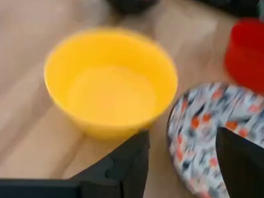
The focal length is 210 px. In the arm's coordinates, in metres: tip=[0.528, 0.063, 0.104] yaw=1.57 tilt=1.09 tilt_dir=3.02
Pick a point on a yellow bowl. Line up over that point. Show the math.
Yellow bowl: at (111, 79)
Going straight down, the gripper lands at: (147, 195)
Error right in the image ~ -0.049 m
Error up in the image ~ 0.117 m
Image right, in the arm's axes = (cos(yaw), sin(yaw)) = (cos(1.57), sin(1.57)) = (0.001, 1.000)
Image up, in the arm's axes = (-sin(yaw), cos(yaw)) = (-1.000, 0.001)
Move = error right * image right + error up * image up = -0.049 * (0.001, 1.000) + 0.117 * (-1.000, 0.001) = (-0.117, -0.049) m
New position = tip + move = (0.528, 0.063) + (-0.117, -0.049) = (0.411, 0.014) m
Distance to move = sqrt((-0.117)**2 + (-0.049)**2) = 0.127 m
Lined up to begin with (within 0.02 m)? 0.127 >= 0.02, so no
